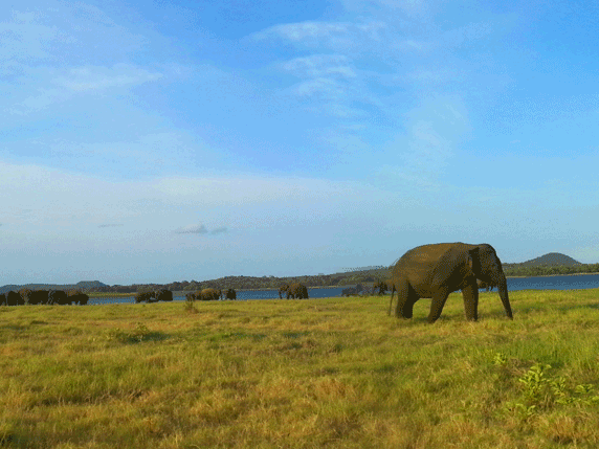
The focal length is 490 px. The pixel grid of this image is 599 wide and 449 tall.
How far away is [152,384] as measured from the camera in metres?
8.46

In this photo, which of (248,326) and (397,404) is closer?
(397,404)

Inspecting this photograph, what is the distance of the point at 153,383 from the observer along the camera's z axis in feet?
28.0

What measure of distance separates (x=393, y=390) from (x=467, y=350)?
348 centimetres

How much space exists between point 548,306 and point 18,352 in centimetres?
2012

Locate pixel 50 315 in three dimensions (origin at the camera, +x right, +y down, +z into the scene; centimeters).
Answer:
(-1347, 496, 2557)

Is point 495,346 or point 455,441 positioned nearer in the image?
point 455,441

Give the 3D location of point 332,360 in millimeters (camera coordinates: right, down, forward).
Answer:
(683, 2910, 10542)

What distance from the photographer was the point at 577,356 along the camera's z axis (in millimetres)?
9098

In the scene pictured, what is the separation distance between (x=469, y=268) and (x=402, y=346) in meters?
5.97

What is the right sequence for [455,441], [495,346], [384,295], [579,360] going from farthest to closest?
[384,295] > [495,346] > [579,360] > [455,441]

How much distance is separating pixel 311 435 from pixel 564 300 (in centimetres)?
2345

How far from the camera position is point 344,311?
86.3ft

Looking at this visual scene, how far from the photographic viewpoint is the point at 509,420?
6.21 metres

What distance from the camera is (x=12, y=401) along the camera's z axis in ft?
23.8

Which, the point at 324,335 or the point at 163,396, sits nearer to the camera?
the point at 163,396

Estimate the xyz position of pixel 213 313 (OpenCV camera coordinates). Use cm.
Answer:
(-444, 458, 2482)

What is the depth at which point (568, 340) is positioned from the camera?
446 inches

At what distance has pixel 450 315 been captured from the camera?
1982 cm

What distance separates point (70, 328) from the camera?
1796cm

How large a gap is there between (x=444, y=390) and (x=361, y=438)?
2.34 m

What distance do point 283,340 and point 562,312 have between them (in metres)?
11.0

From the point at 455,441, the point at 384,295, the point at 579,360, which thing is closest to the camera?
the point at 455,441
